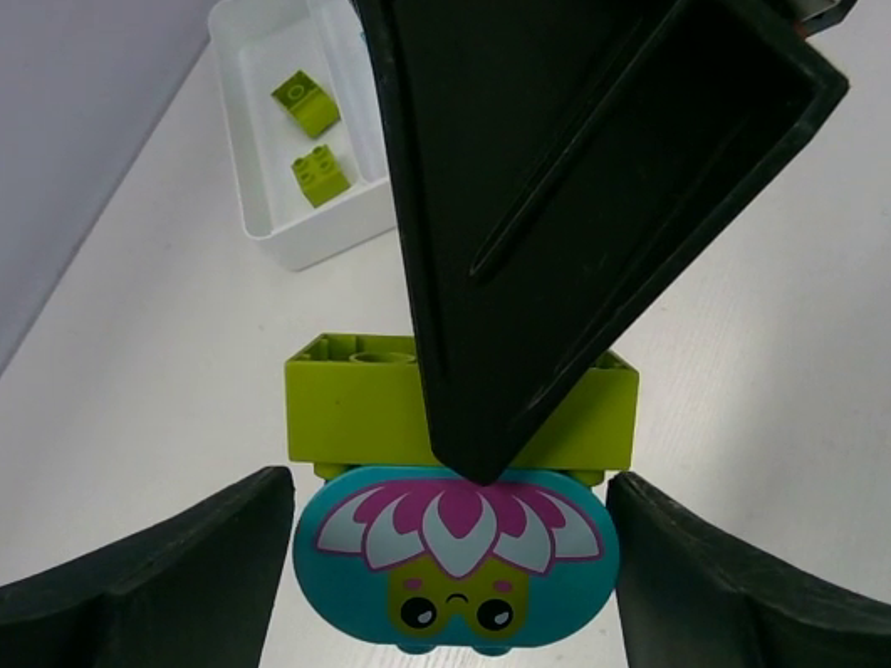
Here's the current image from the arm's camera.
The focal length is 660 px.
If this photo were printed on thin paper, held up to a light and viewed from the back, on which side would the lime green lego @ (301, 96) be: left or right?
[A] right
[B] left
[A] right
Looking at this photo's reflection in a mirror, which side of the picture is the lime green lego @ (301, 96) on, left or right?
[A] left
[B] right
[B] right
